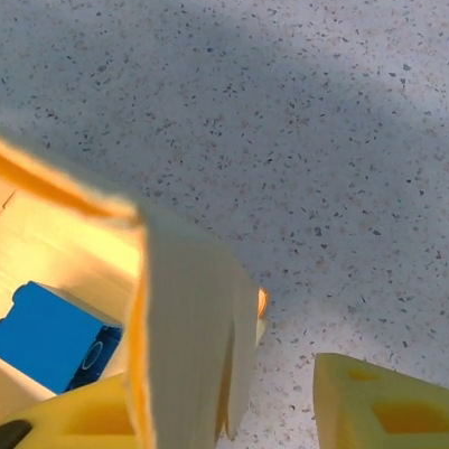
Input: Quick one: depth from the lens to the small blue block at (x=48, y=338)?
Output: The small blue block at (x=48, y=338) sits 17.5 centimeters from the camera.
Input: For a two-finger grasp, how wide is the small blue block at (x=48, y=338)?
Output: To fit around the small blue block at (x=48, y=338), the fingers should spread 3.2 centimeters.
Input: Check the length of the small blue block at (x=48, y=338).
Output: The longest visible dimension of the small blue block at (x=48, y=338) is 4.7 centimeters.
